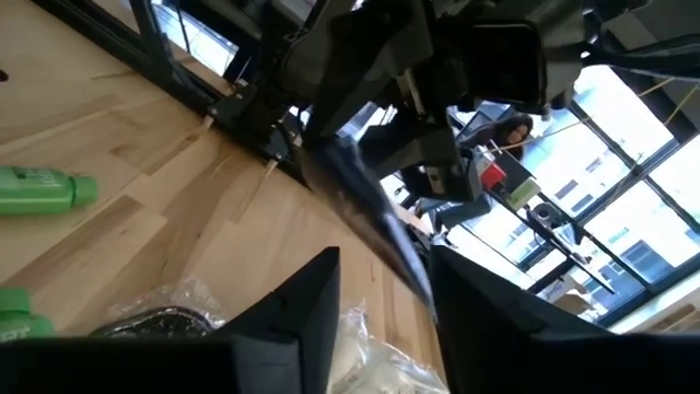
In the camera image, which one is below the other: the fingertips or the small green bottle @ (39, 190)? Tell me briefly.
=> The fingertips appear below the small green bottle @ (39, 190) in the camera image.
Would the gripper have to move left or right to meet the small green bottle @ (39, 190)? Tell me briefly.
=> Left.
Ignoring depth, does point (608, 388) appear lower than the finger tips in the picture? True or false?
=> True.
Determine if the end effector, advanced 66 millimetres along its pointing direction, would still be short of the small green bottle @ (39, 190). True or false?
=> true
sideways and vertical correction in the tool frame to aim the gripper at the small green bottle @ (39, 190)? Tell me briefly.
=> Go 233 millimetres left and 27 millimetres down.
